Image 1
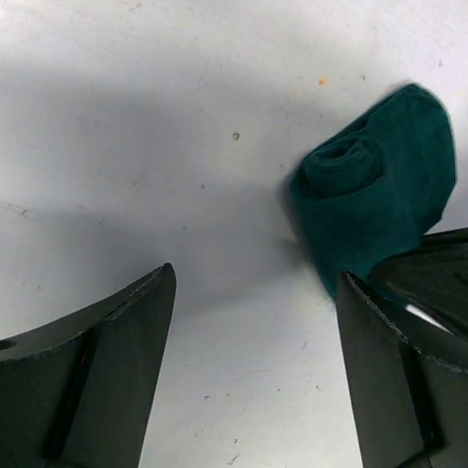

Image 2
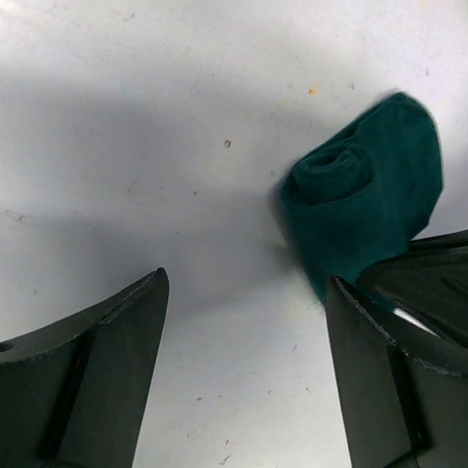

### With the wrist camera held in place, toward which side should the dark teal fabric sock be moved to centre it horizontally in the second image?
left

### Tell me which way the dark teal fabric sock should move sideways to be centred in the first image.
left

